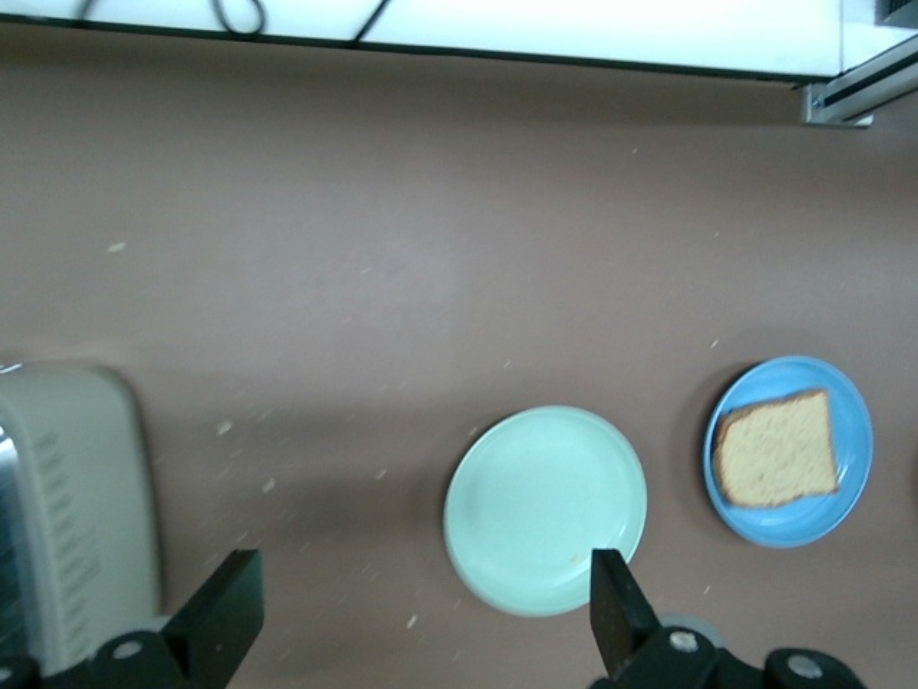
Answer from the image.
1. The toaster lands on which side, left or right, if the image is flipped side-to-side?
Right
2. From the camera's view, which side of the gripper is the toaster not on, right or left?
Right
